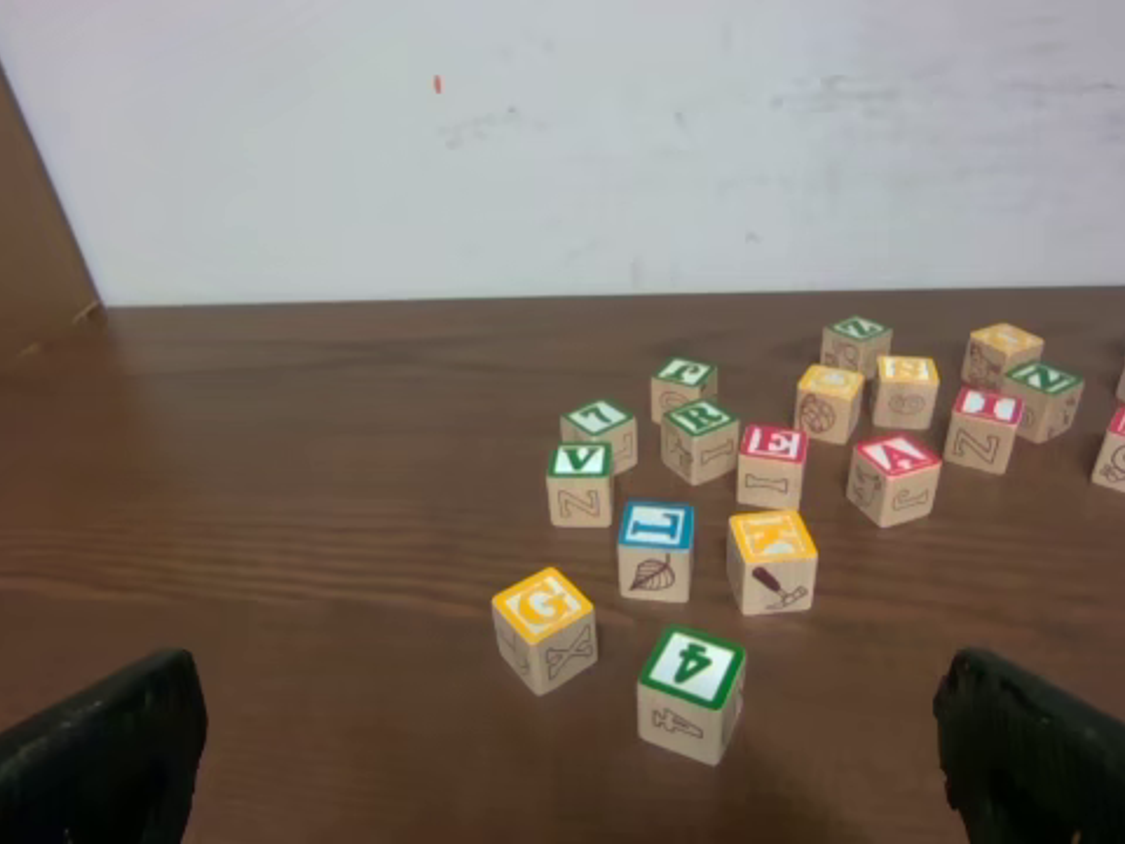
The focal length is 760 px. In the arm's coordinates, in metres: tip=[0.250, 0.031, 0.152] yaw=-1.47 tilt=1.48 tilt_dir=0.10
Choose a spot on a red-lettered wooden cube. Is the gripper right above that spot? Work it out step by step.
Red-lettered wooden cube: pixel (774, 446)
Going straight down, the gripper lands: below the image
Gap right in the image: about 0.094 m
Gap up in the image: about 0.245 m
Image right, in the arm's axes = (cos(yaw), sin(yaw)) = (cos(-1.47), sin(-1.47)) = (0.101, -0.995)
Image up, in the arm's axes = (-sin(yaw), cos(yaw)) = (0.995, 0.101)
Move = gap right * image right + gap up * image up = 0.094 * (0.101, -0.995) + 0.245 * (0.995, 0.101) = (0.253, -0.069) m
Goal = tip + move = (0.250, 0.031) + (0.253, -0.069) = (0.503, -0.038) m
Length of the move = sqrt(0.253^2 + (-0.069)^2) = 0.262 m
Lined up (within 0.02 m)? 0.262 >= 0.02, so no
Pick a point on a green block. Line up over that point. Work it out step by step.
Green block: pixel (694, 659)
Going straight down, the gripper lands: below the image
Gap right in the image: about 0.038 m
Gap up in the image: about 0.119 m
Image right, in the arm's axes = (cos(yaw), sin(yaw)) = (cos(-1.47), sin(-1.47)) = (0.101, -0.995)
Image up, in the arm's axes = (-sin(yaw), cos(yaw)) = (0.995, 0.101)
Move = gap right * image right + gap up * image up = 0.038 * (0.101, -0.995) + 0.119 * (0.995, 0.101) = (0.122, -0.026) m
Goal = tip + move = (0.250, 0.031) + (0.122, -0.026) = (0.372, 0.005) m
Length of the move = sqrt(0.122^2 + (-0.026)^2) = 0.125 m
Lined up before moving (within 0.02 m)? 0.125 >= 0.02, so no
